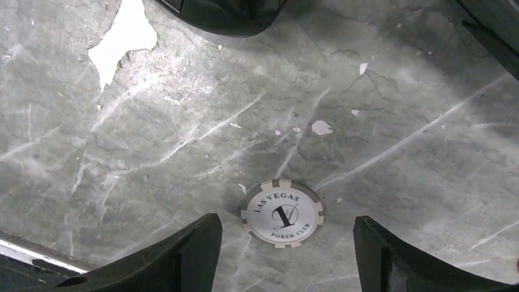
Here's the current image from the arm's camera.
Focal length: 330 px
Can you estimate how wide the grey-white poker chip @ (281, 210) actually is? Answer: Maybe 0.039 m.
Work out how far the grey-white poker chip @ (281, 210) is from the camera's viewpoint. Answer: Its depth is about 0.159 m.
